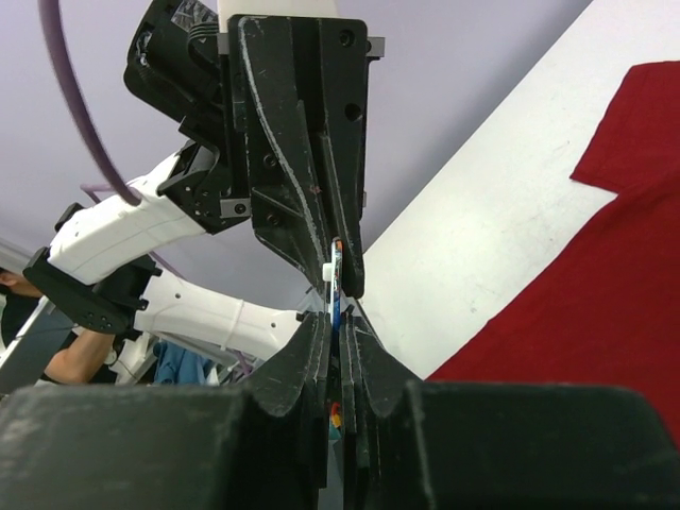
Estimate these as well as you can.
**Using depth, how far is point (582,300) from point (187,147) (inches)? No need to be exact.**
17 in.

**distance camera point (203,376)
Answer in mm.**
986 mm.

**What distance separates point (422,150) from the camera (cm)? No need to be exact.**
78 cm.

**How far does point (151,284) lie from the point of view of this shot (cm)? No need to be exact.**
48 cm.

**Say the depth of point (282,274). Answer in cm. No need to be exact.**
84 cm.

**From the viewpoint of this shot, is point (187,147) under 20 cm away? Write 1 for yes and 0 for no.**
0

